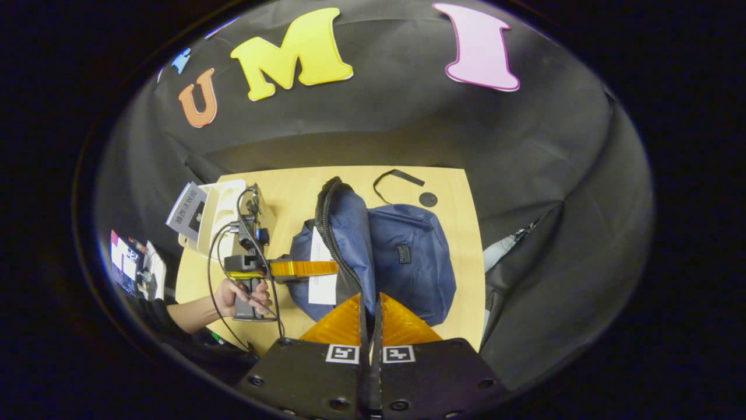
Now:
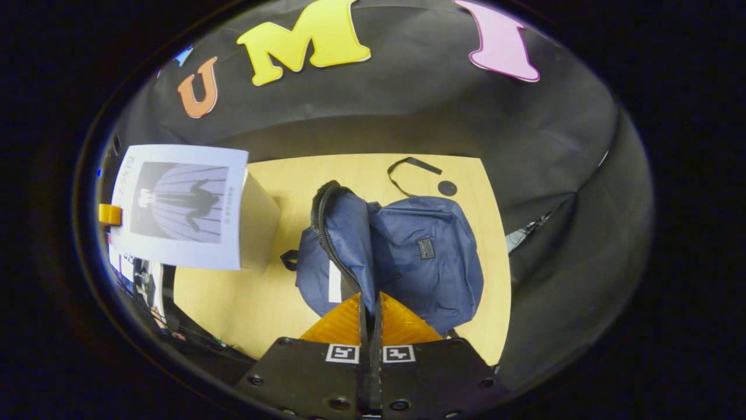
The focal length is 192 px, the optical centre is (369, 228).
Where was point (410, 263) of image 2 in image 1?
[389, 267]
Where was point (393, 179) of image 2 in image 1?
[378, 190]
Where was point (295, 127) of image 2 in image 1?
[289, 141]
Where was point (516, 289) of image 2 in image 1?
[506, 294]
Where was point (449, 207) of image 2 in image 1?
[428, 217]
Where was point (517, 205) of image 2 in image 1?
[499, 215]
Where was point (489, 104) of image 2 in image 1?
[470, 117]
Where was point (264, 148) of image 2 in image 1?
[262, 159]
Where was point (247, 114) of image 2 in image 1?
[245, 127]
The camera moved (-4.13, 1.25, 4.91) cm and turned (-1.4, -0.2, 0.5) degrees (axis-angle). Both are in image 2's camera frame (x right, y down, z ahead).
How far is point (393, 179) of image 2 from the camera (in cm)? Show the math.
Same point in image 1: (378, 190)
Lens distortion: too large to triangulate
Depth by eye ≈ 53.8 cm
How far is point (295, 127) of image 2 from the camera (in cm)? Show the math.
Same point in image 1: (289, 141)
Lens distortion: too large to triangulate
Depth by eye ≈ 49.5 cm
